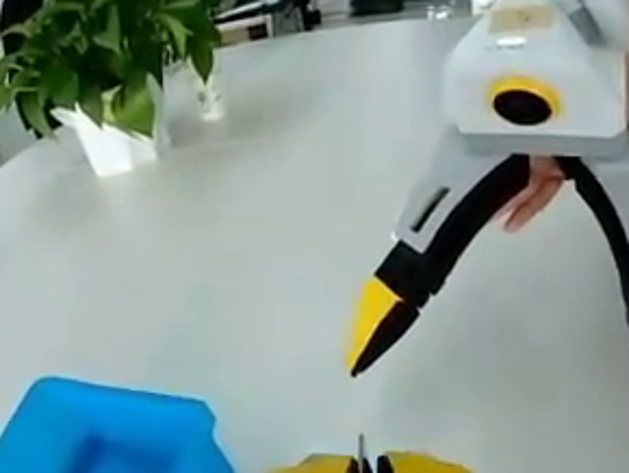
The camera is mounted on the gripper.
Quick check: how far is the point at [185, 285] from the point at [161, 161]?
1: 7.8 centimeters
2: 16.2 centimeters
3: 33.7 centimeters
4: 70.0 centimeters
3
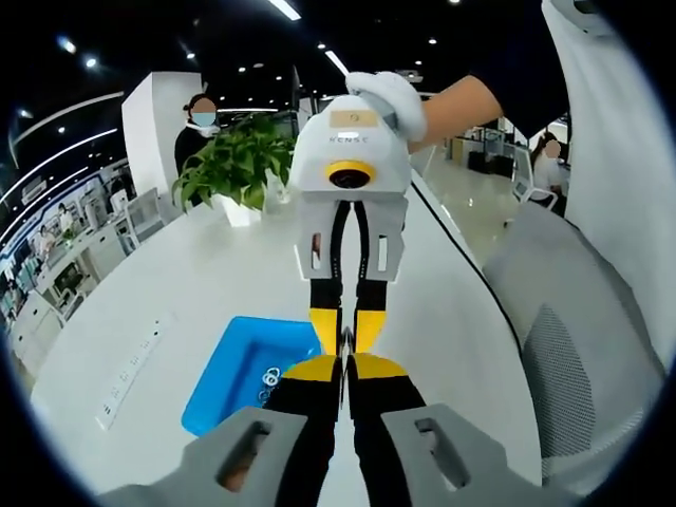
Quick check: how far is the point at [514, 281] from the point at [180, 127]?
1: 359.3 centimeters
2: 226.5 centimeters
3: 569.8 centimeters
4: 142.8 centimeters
1
